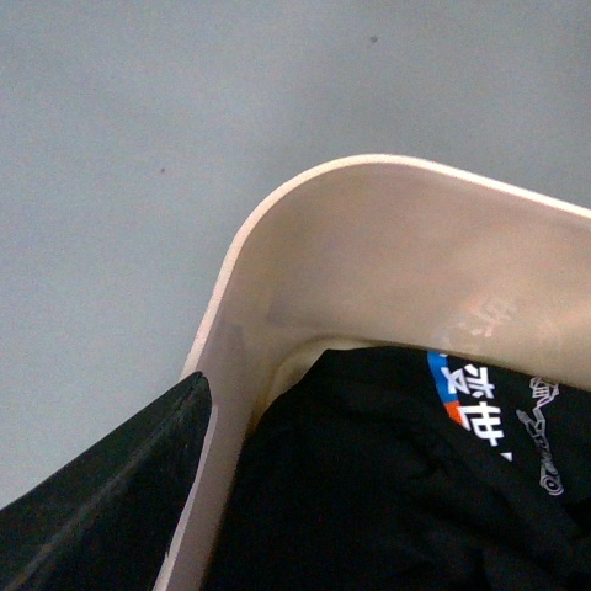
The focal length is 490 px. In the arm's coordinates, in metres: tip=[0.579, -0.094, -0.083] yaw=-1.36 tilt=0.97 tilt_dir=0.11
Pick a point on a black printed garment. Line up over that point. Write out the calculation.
Black printed garment: at (362, 491)
Going straight down, the gripper lands at: (317, 481)
Gap right in the image ~ 0.026 m
Gap up in the image ~ -0.004 m
Image right, in the arm's axes = (cos(yaw), sin(yaw)) = (cos(-1.36), sin(-1.36)) = (0.209, -0.978)
Image up, in the arm's axes = (-sin(yaw), cos(yaw)) = (0.978, 0.209)
Move = gap right * image right + gap up * image up = 0.026 * (0.209, -0.978) + (-0.004) * (0.978, 0.209) = (0.002, -0.026) m
Goal = tip + move = (0.579, -0.094) + (0.002, -0.026) = (0.581, -0.120) m
Length of the move = sqrt(0.002**2 + (-0.026)**2) = 0.026 m
Already lined up (within 0.02 m)? 0.026 >= 0.02, so no
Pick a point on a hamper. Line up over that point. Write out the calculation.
Hamper: at (462, 257)
Going straight down, the gripper lands at: (317, 481)
Gap right in the image ~ 0.042 m
Gap up in the image ~ 0.077 m
Image right, in the arm's axes = (cos(yaw), sin(yaw)) = (cos(-1.36), sin(-1.36)) = (0.209, -0.978)
Image up, in the arm's axes = (-sin(yaw), cos(yaw)) = (0.978, 0.209)
Move = gap right * image right + gap up * image up = 0.042 * (0.209, -0.978) + 0.077 * (0.978, 0.209) = (0.084, -0.025) m
Goal = tip + move = (0.579, -0.094) + (0.084, -0.025) = (0.663, -0.119) m
Length of the move = sqrt(0.084**2 + (-0.025)**2) = 0.088 m
Already lined up (within 0.02 m)? 0.088 >= 0.02, so no
